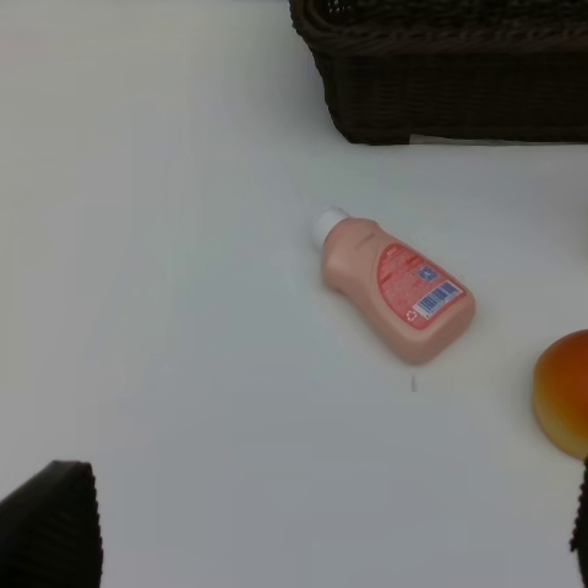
What does the pink bottle at (418, 306) measure lengthwise?
a: 11.2cm
b: 19.4cm
c: 6.5cm
d: 33.5cm
a
What is the distance between the pink bottle at (418, 306) and the dark brown basket at (511, 70), measured point to point?
a: 17.1cm
b: 33.3cm
a
I'm curious how wide the pink bottle at (418, 306) is.
a: 4.5cm
b: 2.6cm
c: 1.5cm
a
